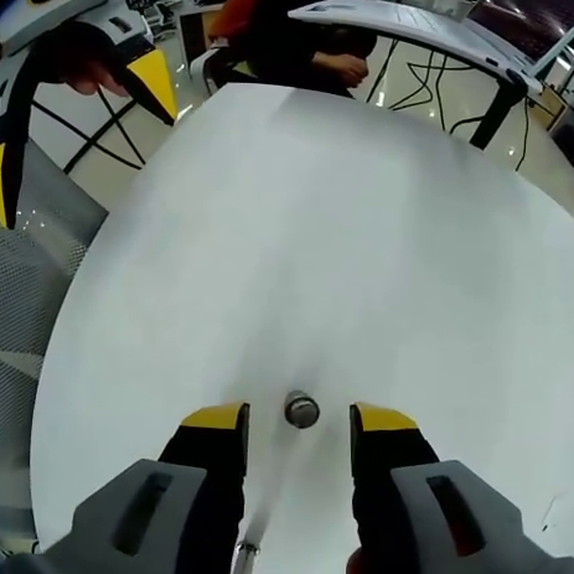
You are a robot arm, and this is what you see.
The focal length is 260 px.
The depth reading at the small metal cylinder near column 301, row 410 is 10.3 cm.
